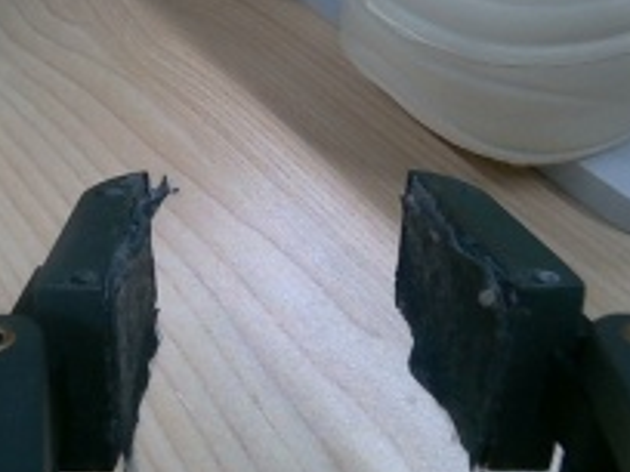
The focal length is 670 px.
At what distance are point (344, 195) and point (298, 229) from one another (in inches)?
0.68

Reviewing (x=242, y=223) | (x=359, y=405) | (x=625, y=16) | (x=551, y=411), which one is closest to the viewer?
(x=551, y=411)

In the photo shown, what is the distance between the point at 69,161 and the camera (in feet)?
0.663

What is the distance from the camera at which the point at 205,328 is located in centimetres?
17.5

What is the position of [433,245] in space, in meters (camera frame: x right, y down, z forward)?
(0.016, 0.001, 0.094)

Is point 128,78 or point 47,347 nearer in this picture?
point 47,347

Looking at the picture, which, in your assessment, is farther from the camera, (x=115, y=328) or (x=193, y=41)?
(x=193, y=41)

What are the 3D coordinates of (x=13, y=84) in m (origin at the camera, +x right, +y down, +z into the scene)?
(-0.104, -0.052, 0.219)

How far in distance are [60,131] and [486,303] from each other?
6.63 inches

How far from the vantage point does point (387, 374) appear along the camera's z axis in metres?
0.170

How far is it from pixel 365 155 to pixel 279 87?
38 millimetres

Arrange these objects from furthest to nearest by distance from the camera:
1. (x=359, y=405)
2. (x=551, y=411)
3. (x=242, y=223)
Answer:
1. (x=242, y=223)
2. (x=359, y=405)
3. (x=551, y=411)

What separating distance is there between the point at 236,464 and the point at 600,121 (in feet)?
0.388

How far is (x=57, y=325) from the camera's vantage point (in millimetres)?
71

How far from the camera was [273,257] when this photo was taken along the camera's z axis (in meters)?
0.186

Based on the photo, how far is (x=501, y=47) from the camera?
5.89 inches

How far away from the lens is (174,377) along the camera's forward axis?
169mm

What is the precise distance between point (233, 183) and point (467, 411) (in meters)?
0.124

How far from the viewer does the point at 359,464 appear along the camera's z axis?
160 mm

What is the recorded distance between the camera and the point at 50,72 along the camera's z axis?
0.725 feet

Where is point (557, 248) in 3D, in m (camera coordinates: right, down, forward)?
(0.063, 0.003, 0.187)

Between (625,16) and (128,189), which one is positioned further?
(625,16)
